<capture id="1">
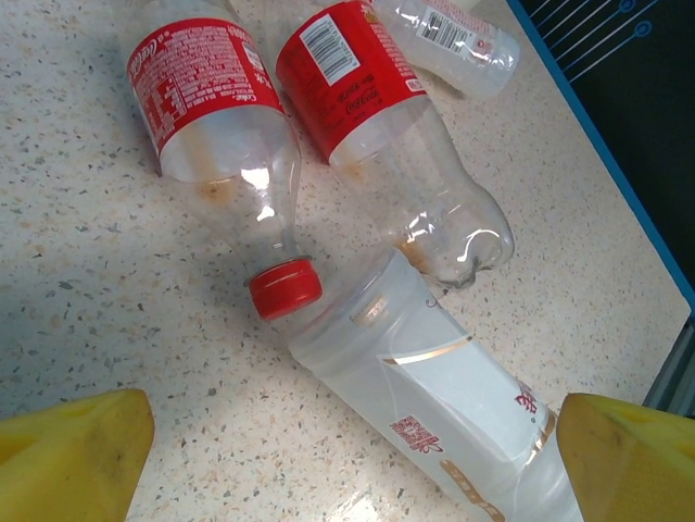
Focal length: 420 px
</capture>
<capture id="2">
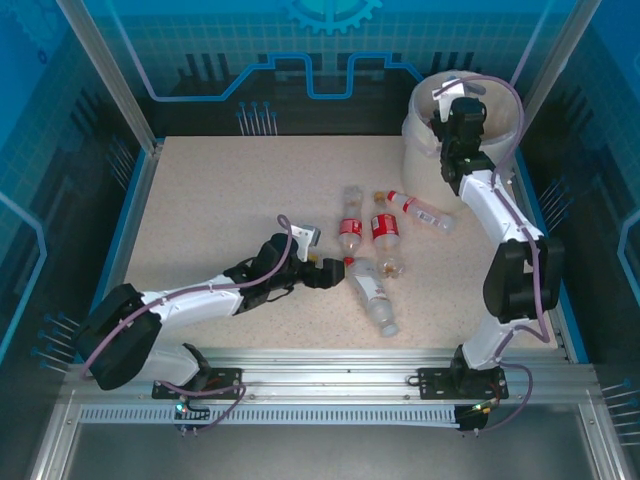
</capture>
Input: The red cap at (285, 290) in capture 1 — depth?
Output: 17.1 cm
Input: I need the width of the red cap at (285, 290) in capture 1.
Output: 2.0 cm
